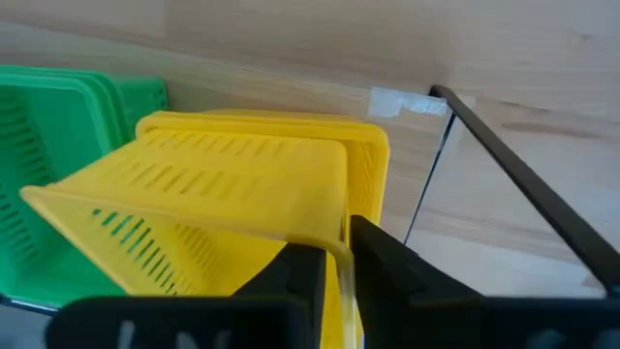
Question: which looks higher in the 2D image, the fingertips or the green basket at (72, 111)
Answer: The green basket at (72, 111) is higher in the 2D image.

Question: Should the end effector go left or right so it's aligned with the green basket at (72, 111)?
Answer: Hmm, left.

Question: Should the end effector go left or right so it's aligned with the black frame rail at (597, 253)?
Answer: Hmm, right.

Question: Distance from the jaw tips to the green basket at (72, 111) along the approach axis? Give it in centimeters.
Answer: Around 12.1 centimeters forward.

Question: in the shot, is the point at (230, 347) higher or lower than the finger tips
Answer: In the shot, the point at (230, 347) appears lower than the finger tips.

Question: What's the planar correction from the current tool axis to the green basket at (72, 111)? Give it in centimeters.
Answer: Move the gripper 17.9 centimeters left and 2.1 centimeters up.

